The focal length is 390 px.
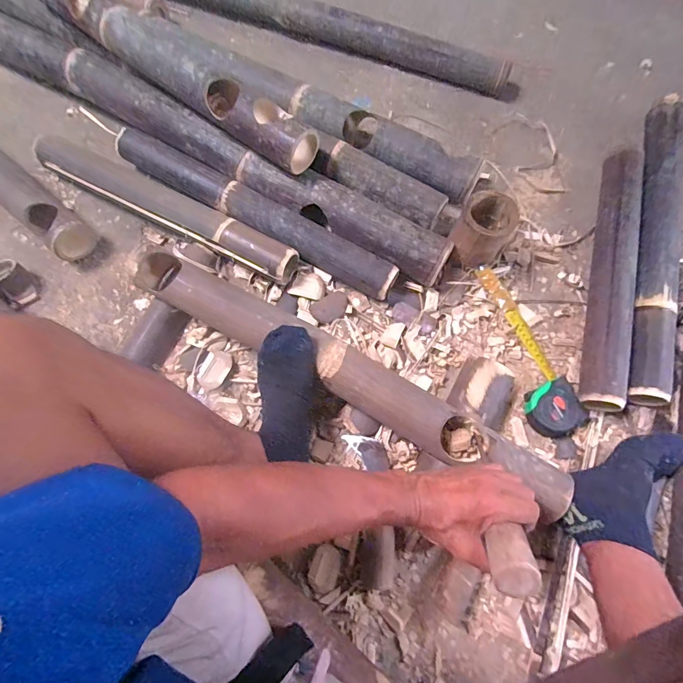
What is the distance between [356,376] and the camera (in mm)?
552

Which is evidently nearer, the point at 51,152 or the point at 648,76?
the point at 51,152

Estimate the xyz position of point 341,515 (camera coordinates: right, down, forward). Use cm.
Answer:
(0.0, 16.0, 35.5)

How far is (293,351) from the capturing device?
0.563 meters

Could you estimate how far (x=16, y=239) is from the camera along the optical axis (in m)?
0.732

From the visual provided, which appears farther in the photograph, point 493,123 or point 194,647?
point 493,123

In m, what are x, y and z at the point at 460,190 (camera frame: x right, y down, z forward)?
(0.208, -0.265, 0.677)

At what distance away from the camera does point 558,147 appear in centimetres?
78.7

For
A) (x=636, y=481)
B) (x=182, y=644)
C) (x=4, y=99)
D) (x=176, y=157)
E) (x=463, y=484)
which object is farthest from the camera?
(x=4, y=99)

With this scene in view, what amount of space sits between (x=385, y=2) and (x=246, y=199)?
64.4 cm

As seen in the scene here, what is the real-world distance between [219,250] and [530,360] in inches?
22.37

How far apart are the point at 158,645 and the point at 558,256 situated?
78.0 centimetres

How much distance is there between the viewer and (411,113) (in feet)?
2.626

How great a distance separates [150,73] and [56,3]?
0.266m

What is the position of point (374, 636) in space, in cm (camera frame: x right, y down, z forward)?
(4.7, 41.5, 54.4)

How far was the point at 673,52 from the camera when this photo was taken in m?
0.858

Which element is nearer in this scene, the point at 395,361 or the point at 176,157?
the point at 395,361

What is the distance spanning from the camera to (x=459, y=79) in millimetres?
808

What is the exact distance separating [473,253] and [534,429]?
0.302 metres

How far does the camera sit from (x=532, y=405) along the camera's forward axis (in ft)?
1.973

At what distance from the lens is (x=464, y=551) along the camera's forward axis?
38.8 cm

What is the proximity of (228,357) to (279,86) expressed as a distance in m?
0.531

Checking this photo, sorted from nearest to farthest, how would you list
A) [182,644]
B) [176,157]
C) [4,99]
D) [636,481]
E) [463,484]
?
[182,644], [463,484], [636,481], [176,157], [4,99]
